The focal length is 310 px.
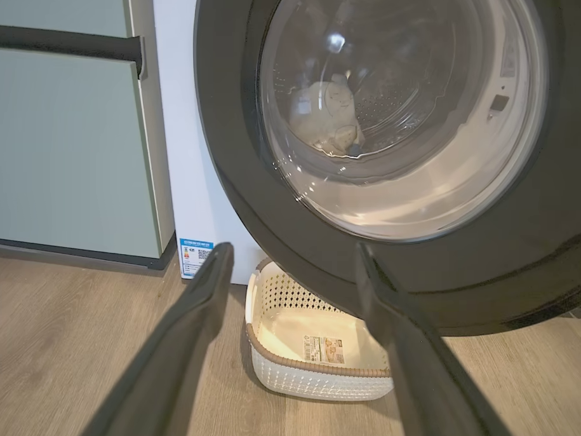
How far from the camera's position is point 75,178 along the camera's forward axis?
53.5 centimetres

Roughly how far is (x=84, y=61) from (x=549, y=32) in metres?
0.513

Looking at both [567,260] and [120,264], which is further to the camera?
[120,264]

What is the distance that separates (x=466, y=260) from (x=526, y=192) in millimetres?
79

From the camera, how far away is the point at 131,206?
22.45 inches

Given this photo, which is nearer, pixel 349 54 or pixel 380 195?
pixel 349 54

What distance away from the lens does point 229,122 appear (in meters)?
0.432

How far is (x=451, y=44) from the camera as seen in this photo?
39.3 centimetres

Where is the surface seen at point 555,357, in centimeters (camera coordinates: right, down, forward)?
(59.1, 31.2, 67.4)

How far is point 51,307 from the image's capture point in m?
0.638

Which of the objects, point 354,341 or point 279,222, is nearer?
point 279,222

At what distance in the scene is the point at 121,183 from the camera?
540 millimetres

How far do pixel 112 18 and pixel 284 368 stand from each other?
0.521m

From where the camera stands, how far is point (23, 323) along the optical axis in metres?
0.605

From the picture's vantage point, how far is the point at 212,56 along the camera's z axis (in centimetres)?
37.5

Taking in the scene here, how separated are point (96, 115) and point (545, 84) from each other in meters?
0.538

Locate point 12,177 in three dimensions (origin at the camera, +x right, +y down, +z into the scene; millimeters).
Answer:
(-486, -71, 536)
